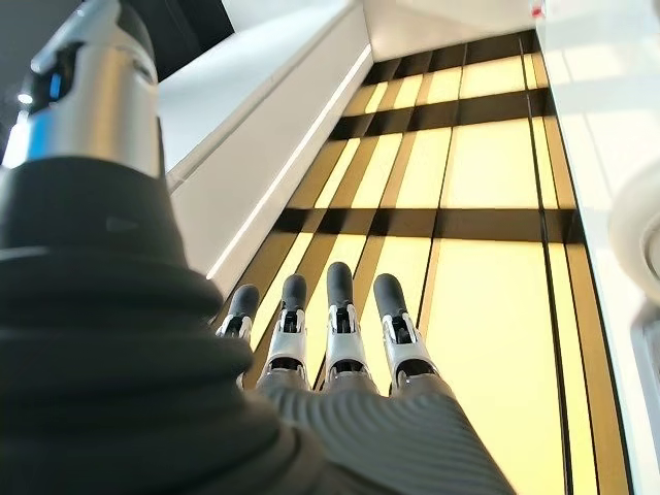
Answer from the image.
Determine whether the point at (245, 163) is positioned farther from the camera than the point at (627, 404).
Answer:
Yes
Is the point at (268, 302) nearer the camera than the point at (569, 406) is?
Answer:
No
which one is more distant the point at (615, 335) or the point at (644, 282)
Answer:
point at (615, 335)
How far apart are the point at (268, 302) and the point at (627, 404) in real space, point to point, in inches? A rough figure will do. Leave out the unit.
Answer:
25
